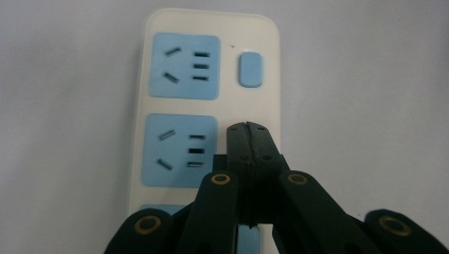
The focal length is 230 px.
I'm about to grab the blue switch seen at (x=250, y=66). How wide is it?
Approximately 1.2 cm.
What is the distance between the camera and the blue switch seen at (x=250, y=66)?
The camera is 11.9 cm from the blue switch seen at (x=250, y=66).
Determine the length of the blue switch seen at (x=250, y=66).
About 1.9 cm, I think.
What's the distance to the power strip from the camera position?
Depth: 11.7 cm.
